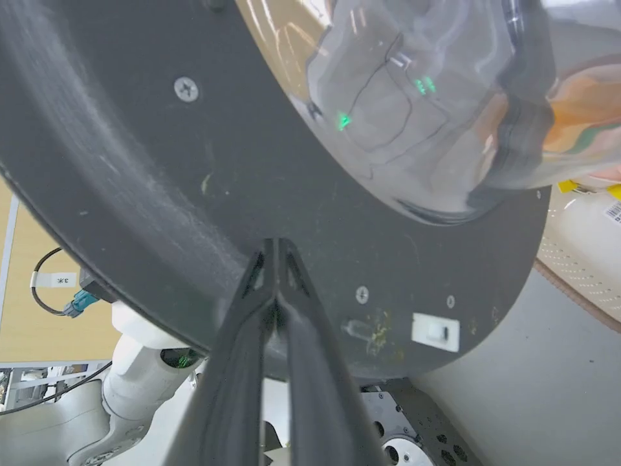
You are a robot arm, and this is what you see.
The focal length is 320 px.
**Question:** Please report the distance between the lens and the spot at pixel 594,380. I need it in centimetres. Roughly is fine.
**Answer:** Somewhere near 48 centimetres.

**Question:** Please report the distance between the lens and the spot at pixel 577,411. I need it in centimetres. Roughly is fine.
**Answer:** Somewhere near 49 centimetres.

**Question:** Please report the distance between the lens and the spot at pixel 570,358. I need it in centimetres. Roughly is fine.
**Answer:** Somewhere near 51 centimetres.

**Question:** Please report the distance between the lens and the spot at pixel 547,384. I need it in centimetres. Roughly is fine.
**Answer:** Somewhere near 52 centimetres.

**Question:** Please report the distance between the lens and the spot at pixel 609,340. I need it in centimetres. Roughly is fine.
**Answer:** Somewhere near 48 centimetres.

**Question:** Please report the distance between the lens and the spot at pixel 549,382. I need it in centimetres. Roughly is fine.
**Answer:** Somewhere near 52 centimetres.

